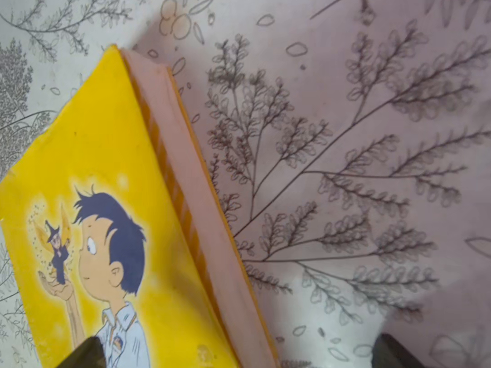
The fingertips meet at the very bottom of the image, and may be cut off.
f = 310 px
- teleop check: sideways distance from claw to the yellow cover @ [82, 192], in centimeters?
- Left: 6.8 centimeters
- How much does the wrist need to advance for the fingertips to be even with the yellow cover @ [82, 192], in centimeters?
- About 5.2 centimeters
